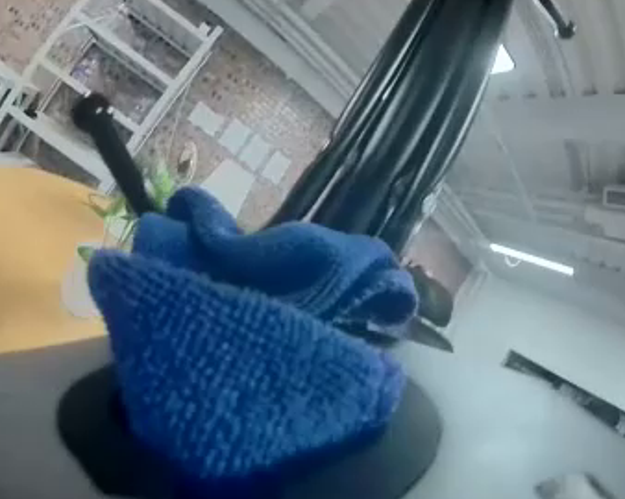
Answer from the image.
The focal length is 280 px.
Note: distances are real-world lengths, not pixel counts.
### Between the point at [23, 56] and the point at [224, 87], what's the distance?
6.5 feet

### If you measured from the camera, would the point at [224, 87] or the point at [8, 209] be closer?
the point at [8, 209]

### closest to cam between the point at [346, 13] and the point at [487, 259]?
the point at [346, 13]

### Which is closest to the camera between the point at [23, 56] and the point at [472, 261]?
the point at [23, 56]

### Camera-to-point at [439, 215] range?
14.1 feet

